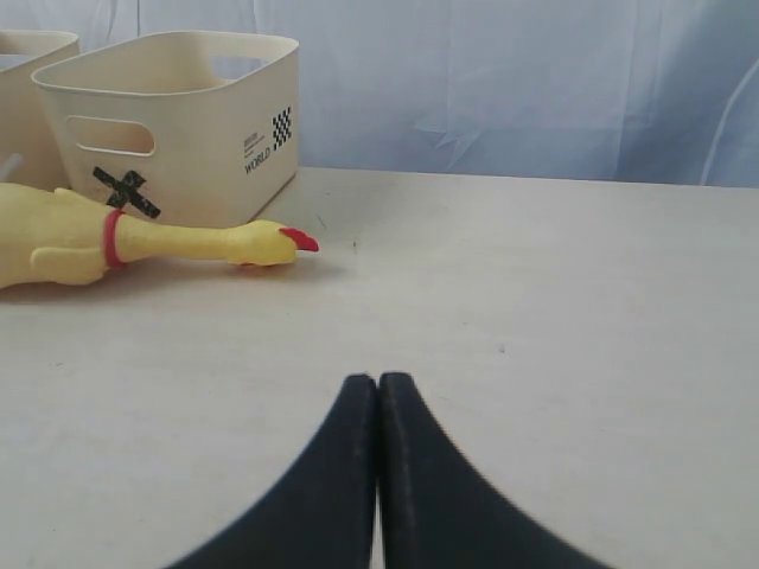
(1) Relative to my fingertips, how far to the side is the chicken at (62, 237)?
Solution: 23.6 centimetres left
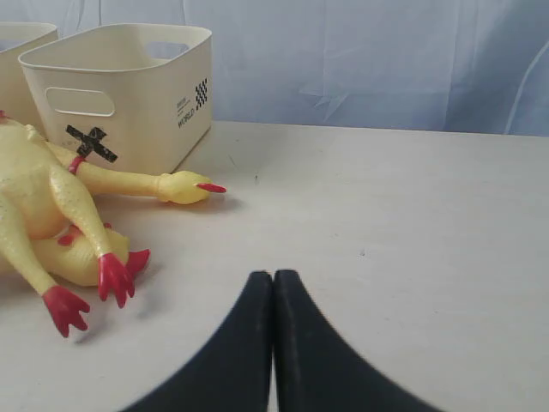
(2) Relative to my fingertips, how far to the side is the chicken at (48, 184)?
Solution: 18.9 centimetres left
